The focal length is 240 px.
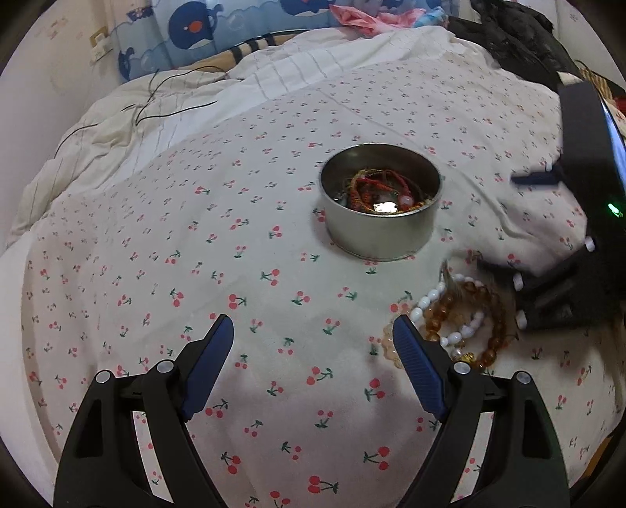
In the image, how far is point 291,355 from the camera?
0.155 m

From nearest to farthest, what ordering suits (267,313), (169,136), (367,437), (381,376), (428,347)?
(428,347) → (367,437) → (381,376) → (267,313) → (169,136)

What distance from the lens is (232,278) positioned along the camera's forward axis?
194 millimetres

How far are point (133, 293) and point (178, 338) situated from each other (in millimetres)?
83

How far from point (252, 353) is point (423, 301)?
12.7cm

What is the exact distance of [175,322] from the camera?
184 millimetres

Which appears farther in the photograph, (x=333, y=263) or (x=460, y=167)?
(x=460, y=167)

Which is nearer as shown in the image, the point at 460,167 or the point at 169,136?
the point at 460,167

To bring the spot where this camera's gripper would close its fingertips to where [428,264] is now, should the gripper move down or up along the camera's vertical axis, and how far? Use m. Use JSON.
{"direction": "up", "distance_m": 0.027}

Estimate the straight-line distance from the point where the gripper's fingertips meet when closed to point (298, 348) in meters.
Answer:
0.040

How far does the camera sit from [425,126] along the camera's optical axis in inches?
10.42

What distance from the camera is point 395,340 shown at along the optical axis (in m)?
0.110

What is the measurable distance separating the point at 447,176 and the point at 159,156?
0.506 meters

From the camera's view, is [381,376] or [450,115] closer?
[381,376]

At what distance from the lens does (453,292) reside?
0.154 m

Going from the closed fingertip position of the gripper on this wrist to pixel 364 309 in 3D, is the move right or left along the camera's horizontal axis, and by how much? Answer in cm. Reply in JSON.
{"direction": "right", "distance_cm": 3.7}

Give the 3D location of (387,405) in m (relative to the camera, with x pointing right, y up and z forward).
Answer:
(0.045, -0.088, 0.117)

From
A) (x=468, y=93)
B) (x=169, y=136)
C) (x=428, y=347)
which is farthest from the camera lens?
(x=169, y=136)

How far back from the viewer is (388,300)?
162 millimetres

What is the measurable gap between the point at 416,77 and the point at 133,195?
1.960ft

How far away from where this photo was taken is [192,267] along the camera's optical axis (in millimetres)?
208

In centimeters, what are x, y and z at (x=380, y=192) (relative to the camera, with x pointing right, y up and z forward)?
(5.8, 5.2, 19.1)

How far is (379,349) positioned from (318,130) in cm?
29.4

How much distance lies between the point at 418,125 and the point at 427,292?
0.239m

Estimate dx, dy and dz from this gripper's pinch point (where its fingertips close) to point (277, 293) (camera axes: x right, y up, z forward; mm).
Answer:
(-25, 6, 48)

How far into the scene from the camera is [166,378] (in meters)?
0.062

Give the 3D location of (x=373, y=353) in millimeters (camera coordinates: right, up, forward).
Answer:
(40, -64, 144)
